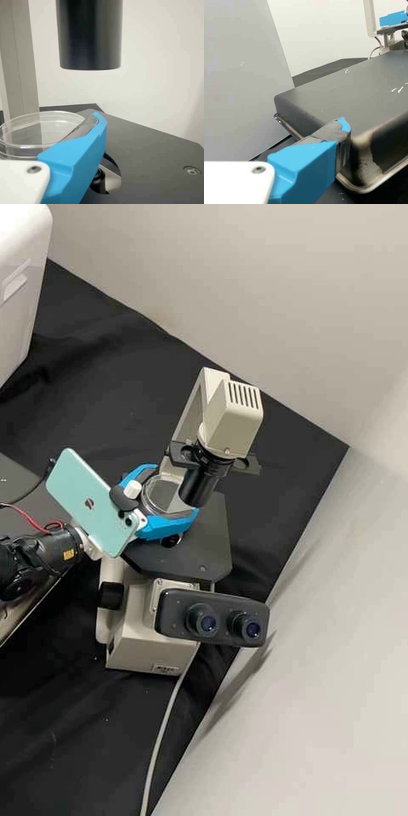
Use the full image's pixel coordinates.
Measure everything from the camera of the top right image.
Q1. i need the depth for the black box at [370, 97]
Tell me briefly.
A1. 10.3 in from the camera.

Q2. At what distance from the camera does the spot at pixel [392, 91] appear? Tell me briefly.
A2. Close to 10.2 in.

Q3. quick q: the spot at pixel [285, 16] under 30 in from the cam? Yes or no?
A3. No.

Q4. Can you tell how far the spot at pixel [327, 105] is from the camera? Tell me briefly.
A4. About 11.0 in from the camera.

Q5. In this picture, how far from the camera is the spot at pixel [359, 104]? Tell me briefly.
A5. Maybe 9.9 in.

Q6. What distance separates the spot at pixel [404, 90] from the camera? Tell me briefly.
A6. 10.0 in.

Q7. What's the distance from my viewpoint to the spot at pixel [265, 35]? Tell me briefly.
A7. Estimated at 16.4 in.

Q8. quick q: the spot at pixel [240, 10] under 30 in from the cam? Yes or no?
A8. Yes.

